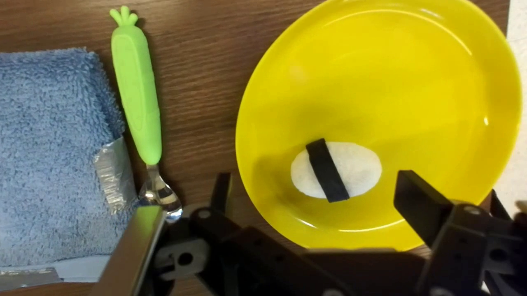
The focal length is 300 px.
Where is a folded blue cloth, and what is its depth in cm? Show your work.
Location: (45, 156)
Edge pixels: (69, 48), (69, 263)
Apparent size = 263 - 48 = 215 px
Actual size: about 15.0 cm
Distance = focal length * actual size / apparent size = 300 * 15.0 / 215 = 20.9 cm
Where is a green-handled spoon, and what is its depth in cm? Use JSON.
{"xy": [138, 95], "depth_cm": 18.9}
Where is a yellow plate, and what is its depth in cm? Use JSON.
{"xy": [391, 82], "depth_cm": 20.6}
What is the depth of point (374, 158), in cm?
22.3
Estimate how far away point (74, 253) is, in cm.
21.8
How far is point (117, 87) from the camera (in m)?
0.20
